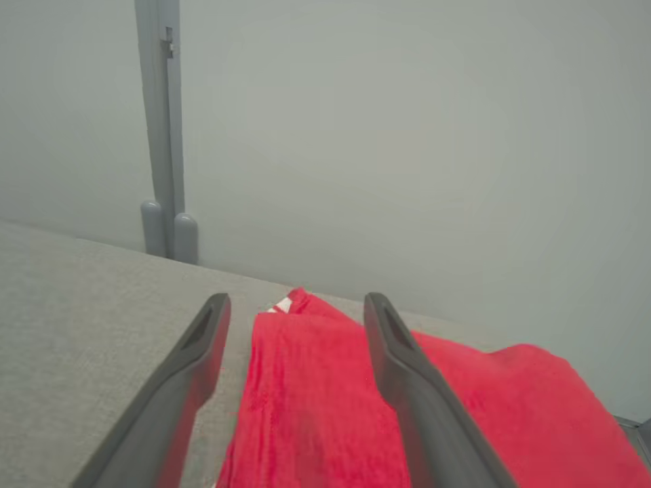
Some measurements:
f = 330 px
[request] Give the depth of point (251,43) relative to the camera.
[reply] 408 millimeters
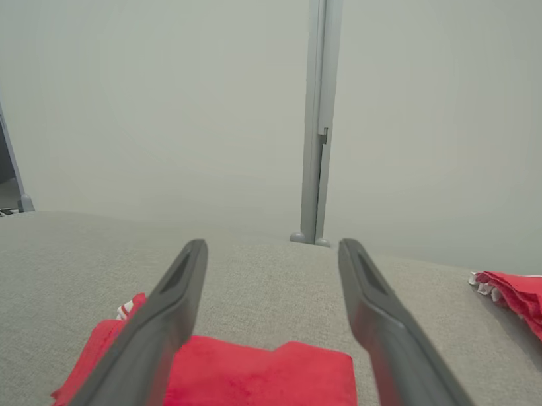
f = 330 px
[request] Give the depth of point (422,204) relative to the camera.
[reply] 677 millimeters
